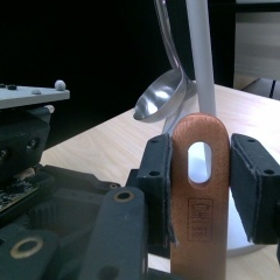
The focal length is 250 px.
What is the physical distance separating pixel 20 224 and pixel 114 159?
1.059 ft

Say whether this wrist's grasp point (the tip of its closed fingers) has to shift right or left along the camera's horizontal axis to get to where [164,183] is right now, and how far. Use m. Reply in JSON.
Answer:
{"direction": "left", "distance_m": 0.019}

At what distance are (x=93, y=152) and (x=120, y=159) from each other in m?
0.067

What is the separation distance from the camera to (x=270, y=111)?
0.460 metres

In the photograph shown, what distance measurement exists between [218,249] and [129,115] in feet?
1.668

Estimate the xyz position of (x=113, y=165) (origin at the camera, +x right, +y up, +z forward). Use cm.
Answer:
(-4.3, -4.3, 44.4)

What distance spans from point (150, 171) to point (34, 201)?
97 millimetres

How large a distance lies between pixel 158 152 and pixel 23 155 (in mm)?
96

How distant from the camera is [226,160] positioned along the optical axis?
90mm

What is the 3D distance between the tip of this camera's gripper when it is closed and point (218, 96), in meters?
0.493

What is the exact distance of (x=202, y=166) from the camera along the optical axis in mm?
361

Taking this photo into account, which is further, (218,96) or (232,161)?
(218,96)

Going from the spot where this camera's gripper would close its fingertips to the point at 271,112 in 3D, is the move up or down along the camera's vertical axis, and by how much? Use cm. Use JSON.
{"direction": "up", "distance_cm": 5.9}

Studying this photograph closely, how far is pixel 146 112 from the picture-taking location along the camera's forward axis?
0.883 feet

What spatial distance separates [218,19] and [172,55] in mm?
1051

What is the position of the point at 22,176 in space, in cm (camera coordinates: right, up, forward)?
(-6.6, -2.1, 15.6)

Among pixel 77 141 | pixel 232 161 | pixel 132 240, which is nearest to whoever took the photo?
pixel 132 240

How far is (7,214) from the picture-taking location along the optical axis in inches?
5.07

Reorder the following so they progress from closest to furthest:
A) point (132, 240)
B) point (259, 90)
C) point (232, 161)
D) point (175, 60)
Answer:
point (132, 240) → point (232, 161) → point (175, 60) → point (259, 90)

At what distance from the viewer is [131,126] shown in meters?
0.543

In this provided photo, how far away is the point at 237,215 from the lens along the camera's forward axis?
0.278 m

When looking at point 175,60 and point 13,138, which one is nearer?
point 13,138

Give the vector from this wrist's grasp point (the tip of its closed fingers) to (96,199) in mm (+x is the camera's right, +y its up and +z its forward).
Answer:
(-50, -28, 43)

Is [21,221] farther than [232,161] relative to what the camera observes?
Yes

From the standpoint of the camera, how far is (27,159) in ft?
0.511

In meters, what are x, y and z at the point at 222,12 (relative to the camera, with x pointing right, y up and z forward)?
(0.390, 0.609, 1.155)

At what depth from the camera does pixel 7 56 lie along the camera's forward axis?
720 millimetres
